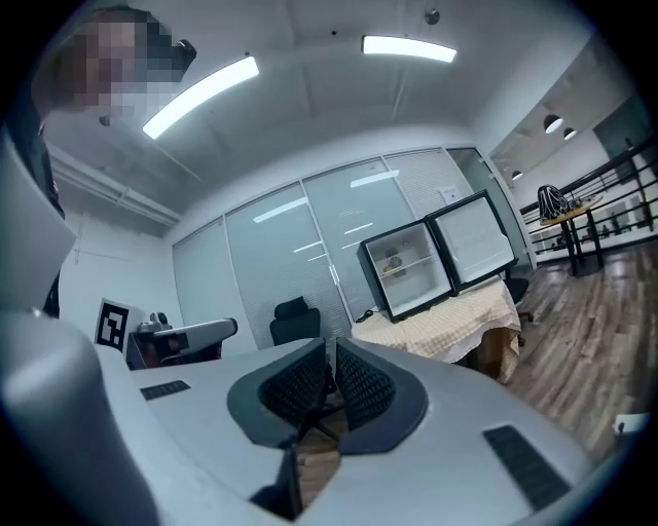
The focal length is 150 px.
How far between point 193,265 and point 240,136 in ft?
7.023

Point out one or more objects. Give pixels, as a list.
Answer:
- plate (392, 267)

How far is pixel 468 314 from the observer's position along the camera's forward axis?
1.580 feet

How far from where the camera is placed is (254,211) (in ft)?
5.794

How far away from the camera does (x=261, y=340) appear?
59.89 inches

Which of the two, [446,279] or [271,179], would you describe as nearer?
[446,279]

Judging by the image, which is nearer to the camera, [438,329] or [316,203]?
[438,329]

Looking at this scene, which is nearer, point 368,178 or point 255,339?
point 255,339

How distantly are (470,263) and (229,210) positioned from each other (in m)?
2.437

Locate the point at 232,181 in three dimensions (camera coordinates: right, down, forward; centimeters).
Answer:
(-136.0, -115.6, 183.4)

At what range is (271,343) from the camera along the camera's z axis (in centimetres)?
151.1

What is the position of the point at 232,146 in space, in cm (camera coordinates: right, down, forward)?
(-153.9, -186.5, 189.1)

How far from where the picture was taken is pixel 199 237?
1.784 metres

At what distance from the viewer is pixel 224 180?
1.845 metres

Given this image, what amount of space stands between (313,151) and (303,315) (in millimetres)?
2043

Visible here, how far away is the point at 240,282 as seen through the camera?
1638 mm

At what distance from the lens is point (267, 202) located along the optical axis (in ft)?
5.807

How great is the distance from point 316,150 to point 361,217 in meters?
1.158
